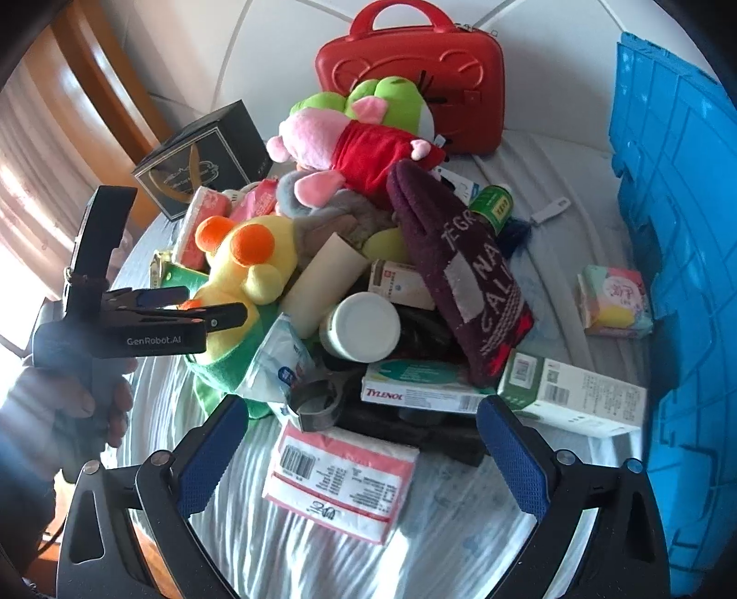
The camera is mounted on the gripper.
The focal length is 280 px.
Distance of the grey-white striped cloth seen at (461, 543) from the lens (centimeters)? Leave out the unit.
18.6

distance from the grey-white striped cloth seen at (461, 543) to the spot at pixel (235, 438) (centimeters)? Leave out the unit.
23.0

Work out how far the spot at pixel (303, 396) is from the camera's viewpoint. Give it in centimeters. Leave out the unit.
22.4

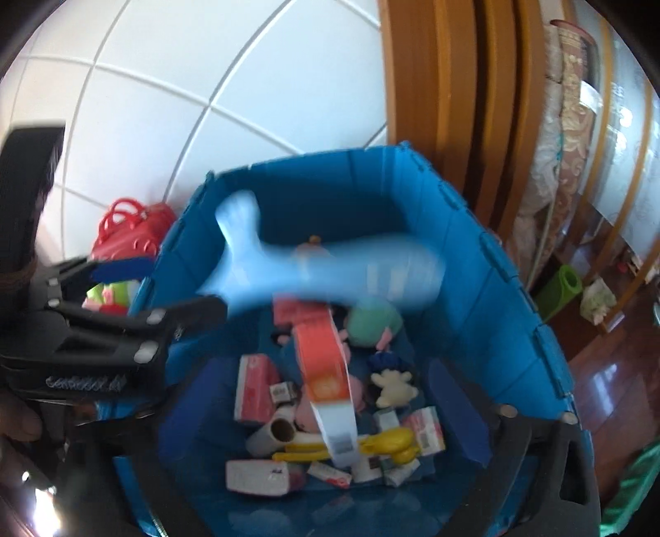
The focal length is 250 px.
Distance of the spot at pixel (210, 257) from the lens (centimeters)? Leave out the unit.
39.4

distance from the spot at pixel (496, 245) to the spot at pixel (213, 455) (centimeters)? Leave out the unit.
43.7

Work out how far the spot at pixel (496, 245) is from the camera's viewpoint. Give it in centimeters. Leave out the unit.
21.6

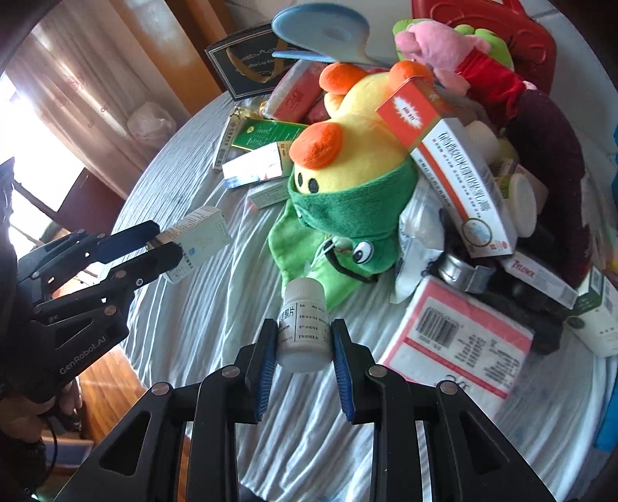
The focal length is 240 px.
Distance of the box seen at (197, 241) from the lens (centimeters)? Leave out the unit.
16.4

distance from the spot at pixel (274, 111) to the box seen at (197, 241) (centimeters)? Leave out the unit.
22.3

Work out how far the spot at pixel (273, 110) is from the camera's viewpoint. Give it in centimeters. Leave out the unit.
27.3

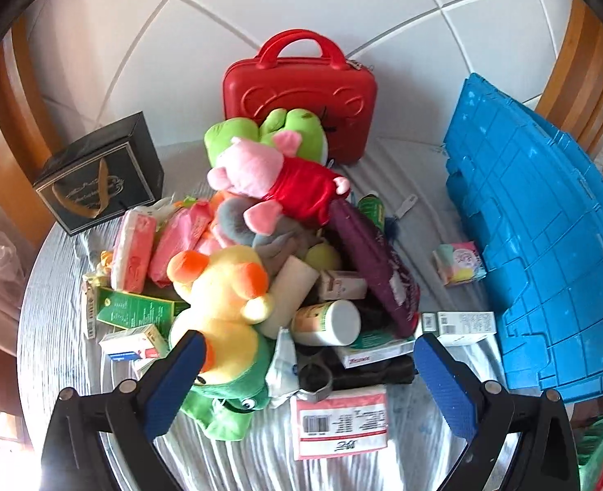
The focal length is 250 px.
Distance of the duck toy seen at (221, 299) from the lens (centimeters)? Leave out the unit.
24.1

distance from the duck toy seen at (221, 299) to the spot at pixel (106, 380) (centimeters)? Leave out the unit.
28.4

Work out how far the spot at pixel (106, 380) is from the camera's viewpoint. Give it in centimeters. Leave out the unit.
26.9

